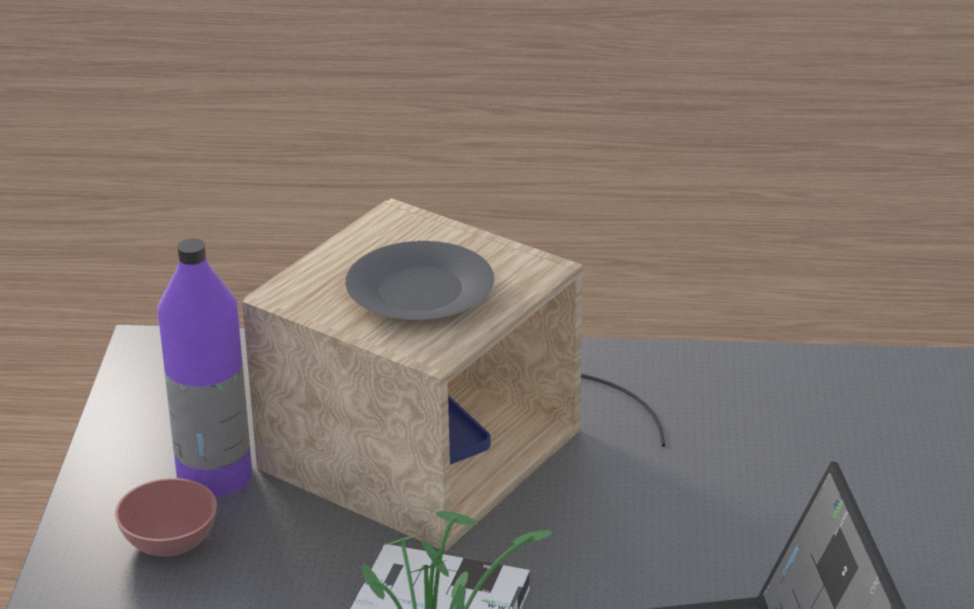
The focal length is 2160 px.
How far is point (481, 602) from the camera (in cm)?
227.1
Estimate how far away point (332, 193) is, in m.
4.834
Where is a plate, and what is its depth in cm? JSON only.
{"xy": [419, 280], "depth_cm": 241.8}
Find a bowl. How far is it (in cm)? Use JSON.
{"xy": [167, 515], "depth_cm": 243.1}
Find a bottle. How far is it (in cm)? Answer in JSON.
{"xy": [205, 375], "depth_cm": 238.3}
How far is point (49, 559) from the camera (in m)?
2.384
